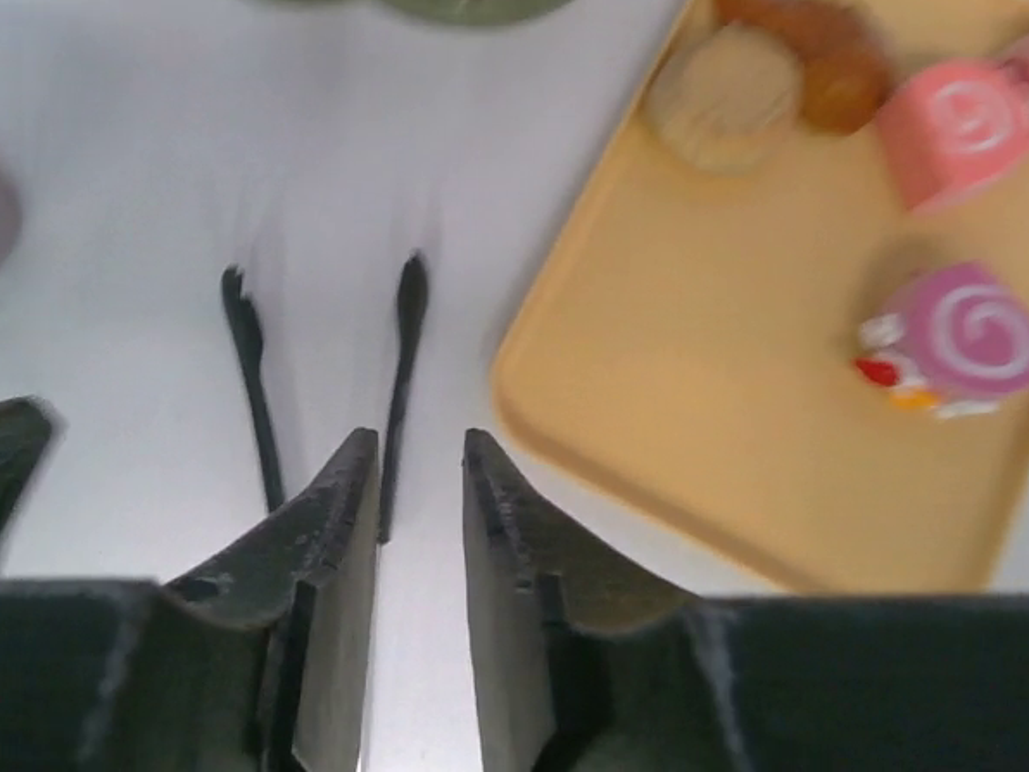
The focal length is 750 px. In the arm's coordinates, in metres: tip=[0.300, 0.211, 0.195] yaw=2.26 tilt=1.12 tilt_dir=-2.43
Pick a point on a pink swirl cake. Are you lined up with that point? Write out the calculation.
Pink swirl cake: at (959, 348)
Where the gripper would land if lowered vertically: (444, 488)
Error right in the image ≈ 0.209 m
Error up in the image ≈ 0.053 m
Image right, in the arm's axes = (cos(yaw), sin(yaw)) = (cos(2.26), sin(2.26)) = (-0.636, 0.772)
Image up, in the arm's axes = (-sin(yaw), cos(yaw)) = (-0.772, -0.636)
Move = error right × image right + error up × image up = 0.209 × (-0.636, 0.772) + 0.053 × (-0.772, -0.636) = (-0.174, 0.128) m
New position = tip + move = (0.300, 0.211) + (-0.174, 0.128) = (0.126, 0.339) m
Distance to move = √((-0.174)² + 0.128²) = 0.216 m
Lined up (within 0.02 m)? 0.216 ≥ 0.02, so no
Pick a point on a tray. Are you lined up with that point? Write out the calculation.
Tray: at (679, 391)
Where the gripper would land if lowered vertically: (444, 488)
Error right in the image ≈ 0.105 m
Error up in the image ≈ 0.042 m
Image right, in the arm's axes = (cos(yaw), sin(yaw)) = (cos(2.26), sin(2.26)) = (-0.636, 0.772)
Image up, in the arm's axes = (-sin(yaw), cos(yaw)) = (-0.772, -0.636)
Move = error right × image right + error up × image up = 0.105 × (-0.636, 0.772) + 0.042 × (-0.772, -0.636) = (-0.099, 0.054) m
New position = tip + move = (0.300, 0.211) + (-0.099, 0.054) = (0.201, 0.265) m
Distance to move = √((-0.099)² + 0.054²) = 0.113 m
Lined up (within 0.02 m)? 0.113 ≥ 0.02, so no
